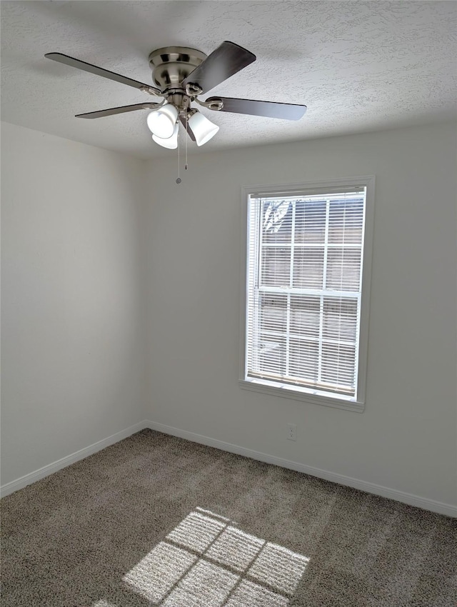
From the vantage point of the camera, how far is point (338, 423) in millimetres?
2996

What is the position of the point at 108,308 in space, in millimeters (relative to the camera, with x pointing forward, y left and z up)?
(3502, 1007, -39)

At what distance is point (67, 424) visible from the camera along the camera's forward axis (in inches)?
127

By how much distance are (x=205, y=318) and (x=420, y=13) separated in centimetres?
256

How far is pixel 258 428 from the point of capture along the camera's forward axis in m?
3.35

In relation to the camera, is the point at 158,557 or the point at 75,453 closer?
the point at 158,557

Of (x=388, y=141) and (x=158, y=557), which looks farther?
(x=388, y=141)

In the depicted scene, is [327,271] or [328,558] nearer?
[328,558]

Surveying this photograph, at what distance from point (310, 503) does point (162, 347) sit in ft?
5.95

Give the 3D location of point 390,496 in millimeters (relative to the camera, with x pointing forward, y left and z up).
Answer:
(2834, -1107, -1316)

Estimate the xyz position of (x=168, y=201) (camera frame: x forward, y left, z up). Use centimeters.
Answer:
(363, 53, 89)

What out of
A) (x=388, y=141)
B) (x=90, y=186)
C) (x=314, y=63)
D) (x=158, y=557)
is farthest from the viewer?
(x=90, y=186)

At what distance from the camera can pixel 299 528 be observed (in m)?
2.53

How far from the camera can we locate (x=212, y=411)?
3.57 m

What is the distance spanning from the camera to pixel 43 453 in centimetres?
305

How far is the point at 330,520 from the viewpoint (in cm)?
260

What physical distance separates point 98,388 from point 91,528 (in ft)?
3.94

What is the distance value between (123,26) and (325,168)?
1772 mm

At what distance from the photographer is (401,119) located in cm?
245

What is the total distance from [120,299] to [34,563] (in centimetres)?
200

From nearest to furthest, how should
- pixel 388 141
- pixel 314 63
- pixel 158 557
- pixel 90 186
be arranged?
1. pixel 314 63
2. pixel 158 557
3. pixel 388 141
4. pixel 90 186

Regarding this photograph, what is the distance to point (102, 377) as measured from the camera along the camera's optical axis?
138 inches

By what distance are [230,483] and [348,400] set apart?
1.03 meters
